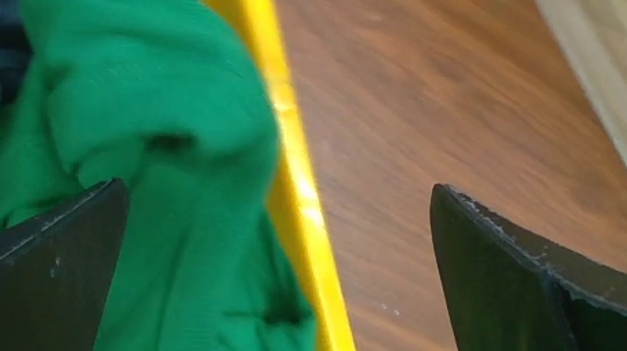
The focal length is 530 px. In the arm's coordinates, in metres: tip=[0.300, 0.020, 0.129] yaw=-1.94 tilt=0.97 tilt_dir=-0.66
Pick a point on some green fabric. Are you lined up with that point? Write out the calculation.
Green fabric: pixel (143, 95)
Spot straight below the gripper: (241, 186)
Offset right in the image ≈ -0.034 m
Offset up in the image ≈ 0.028 m
Image right, in the arm's axes = (cos(yaw), sin(yaw)) = (cos(-1.94), sin(-1.94)) = (-0.361, -0.933)
Image up, in the arm's axes = (-sin(yaw), cos(yaw)) = (0.933, -0.361)
Move = offset right * image right + offset up * image up = -0.034 * (-0.361, -0.933) + 0.028 * (0.933, -0.361) = (0.038, 0.022) m
Goal = tip + move = (0.300, 0.020) + (0.038, 0.022) = (0.338, 0.042) m
Length of the move = sqrt(0.038^2 + 0.022^2) = 0.044 m
Lined up (within 0.02 m)? 0.044 >= 0.02, so no
